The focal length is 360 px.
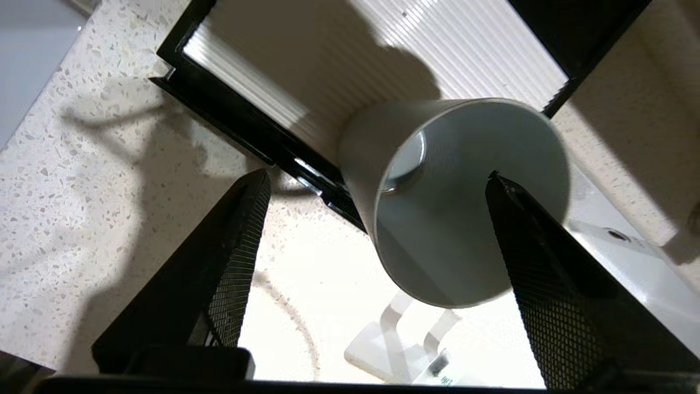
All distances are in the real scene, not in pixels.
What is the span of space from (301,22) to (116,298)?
0.260m

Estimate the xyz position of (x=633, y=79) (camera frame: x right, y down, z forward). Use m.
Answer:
(0.255, -0.110, 0.318)

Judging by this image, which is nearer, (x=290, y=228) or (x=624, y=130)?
(x=290, y=228)

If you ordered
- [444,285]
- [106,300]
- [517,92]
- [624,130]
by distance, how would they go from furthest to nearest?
1. [624,130]
2. [106,300]
3. [517,92]
4. [444,285]

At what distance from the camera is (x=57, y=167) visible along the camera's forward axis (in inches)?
9.91

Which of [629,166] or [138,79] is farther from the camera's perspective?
[629,166]

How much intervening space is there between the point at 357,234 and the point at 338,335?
0.351ft

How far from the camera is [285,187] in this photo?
0.287 m

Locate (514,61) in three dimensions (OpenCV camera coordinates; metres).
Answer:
(0.104, -0.090, 0.225)

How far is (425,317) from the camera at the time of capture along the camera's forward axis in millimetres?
357

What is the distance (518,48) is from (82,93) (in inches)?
11.40

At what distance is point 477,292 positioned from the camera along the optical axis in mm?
139

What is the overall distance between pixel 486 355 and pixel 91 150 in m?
0.418

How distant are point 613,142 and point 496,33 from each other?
0.207 m

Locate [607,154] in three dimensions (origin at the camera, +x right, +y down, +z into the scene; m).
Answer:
(0.248, -0.046, 0.341)

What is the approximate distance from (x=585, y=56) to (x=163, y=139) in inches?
11.73

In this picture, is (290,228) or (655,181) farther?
(655,181)

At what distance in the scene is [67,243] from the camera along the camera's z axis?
269 mm

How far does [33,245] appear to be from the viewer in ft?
0.868

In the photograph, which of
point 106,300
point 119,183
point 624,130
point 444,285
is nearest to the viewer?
point 444,285

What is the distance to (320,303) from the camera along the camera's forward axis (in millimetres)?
330

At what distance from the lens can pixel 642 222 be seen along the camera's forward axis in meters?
0.379

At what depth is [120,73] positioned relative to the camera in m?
0.241
